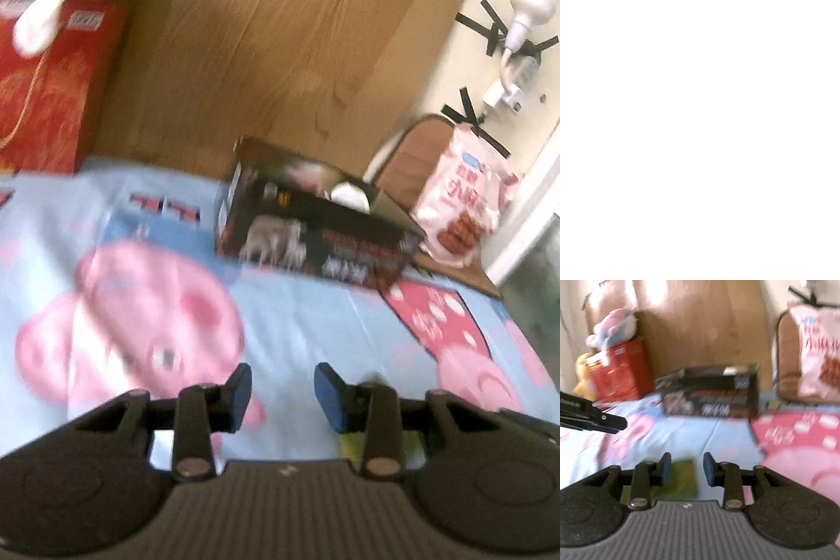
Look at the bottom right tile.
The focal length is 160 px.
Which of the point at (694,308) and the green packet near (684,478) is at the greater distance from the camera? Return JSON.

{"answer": "point at (694,308)"}

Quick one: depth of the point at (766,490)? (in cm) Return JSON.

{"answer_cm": 6.3}

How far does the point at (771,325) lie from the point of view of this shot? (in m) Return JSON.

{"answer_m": 0.361}

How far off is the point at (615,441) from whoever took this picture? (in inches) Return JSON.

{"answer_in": 10.9}

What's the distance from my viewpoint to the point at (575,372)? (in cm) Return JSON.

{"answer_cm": 64.7}

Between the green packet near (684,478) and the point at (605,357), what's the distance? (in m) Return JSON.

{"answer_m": 0.447}

